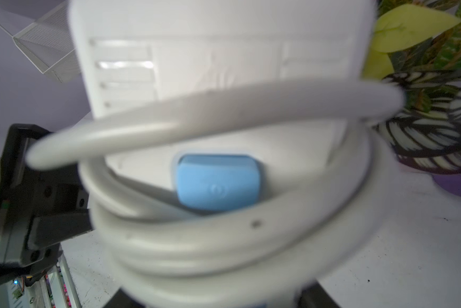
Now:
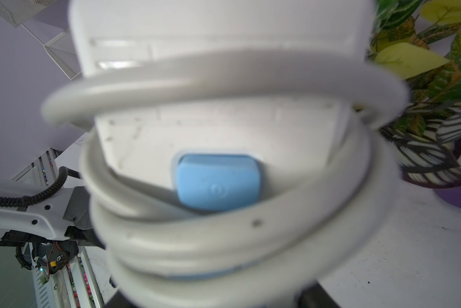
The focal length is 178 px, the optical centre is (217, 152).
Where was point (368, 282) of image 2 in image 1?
[368, 281]
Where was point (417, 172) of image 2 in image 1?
[424, 156]
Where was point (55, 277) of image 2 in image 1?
[31, 290]
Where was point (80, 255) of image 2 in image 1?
[59, 264]
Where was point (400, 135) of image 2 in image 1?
[405, 113]
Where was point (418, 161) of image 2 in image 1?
[426, 143]
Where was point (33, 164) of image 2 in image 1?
hidden
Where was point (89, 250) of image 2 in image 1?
[69, 258]
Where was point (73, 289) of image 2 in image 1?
[52, 301]
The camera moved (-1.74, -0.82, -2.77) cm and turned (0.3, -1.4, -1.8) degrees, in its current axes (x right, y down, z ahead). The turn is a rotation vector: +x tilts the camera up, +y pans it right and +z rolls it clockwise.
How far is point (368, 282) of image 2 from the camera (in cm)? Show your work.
Same point in image 1: (368, 281)
Lens distortion: small, but non-square pixels can throw off triangulation
Estimated depth ≈ 29.3 cm
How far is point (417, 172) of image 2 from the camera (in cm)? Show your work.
Same point in image 1: (424, 156)
Lens distortion: small
Without the rotation = (424, 156) rotated by (-0.3, 1.4, 1.8) degrees = (434, 164)
Parallax in x = 434 − 417 = 17 px
Pixels from centre = 434 − 217 = 217 px
Depth = (focal length × move right − pixels from centre × move ahead) ÷ parallax = (178 × (-1.74) − 217 × (-2.77)) ÷ 17 = (-309.72 − (-601.09)) ÷ 17 = 291.37 ÷ 17 = 17.1 cm
